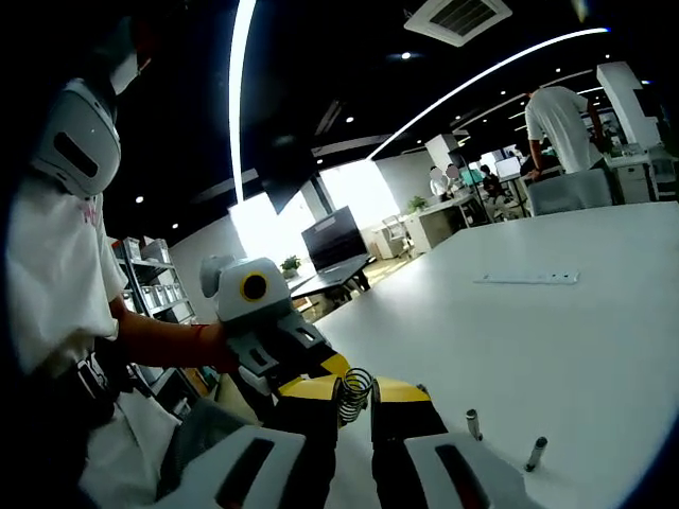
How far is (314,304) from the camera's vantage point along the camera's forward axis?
3808 millimetres

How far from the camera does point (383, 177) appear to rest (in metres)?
5.10

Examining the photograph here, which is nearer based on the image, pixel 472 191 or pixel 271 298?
pixel 271 298

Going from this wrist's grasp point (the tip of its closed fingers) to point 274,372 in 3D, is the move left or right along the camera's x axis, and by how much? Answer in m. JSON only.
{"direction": "left", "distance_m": 0.062}

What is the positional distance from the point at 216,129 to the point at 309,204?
2538mm

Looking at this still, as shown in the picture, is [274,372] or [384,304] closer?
[274,372]

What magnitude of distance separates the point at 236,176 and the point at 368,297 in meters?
2.97

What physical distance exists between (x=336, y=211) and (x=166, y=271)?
3.23 m

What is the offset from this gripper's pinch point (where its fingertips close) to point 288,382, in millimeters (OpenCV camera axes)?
(-48, 17, 14)

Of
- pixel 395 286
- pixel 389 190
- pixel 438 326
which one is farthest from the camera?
pixel 389 190

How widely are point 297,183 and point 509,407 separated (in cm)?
103.6

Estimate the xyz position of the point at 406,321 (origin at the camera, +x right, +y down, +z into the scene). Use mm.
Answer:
(135, 125, 520)

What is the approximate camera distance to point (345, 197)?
4807mm

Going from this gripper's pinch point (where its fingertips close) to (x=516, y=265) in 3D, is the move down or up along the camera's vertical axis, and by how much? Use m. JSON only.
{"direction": "up", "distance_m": 0.074}

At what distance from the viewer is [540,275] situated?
0.38m

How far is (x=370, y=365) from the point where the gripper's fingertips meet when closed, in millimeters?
320

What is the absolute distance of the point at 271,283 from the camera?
0.20 metres

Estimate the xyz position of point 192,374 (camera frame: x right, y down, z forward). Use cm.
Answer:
(-160.0, 106.0, 167.6)

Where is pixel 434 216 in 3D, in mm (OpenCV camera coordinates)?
(1594, -1015, 3987)

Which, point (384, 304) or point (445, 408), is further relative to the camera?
point (384, 304)

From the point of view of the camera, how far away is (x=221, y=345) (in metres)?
0.21

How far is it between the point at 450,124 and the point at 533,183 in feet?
18.13

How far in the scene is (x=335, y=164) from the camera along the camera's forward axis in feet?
15.88

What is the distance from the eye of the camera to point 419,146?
5.33m

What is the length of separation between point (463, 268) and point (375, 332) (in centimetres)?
35.7

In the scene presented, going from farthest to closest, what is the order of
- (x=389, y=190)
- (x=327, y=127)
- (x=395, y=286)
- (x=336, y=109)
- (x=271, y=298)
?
(x=389, y=190) > (x=327, y=127) > (x=336, y=109) > (x=395, y=286) > (x=271, y=298)

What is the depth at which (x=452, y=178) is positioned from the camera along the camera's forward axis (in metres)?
4.02
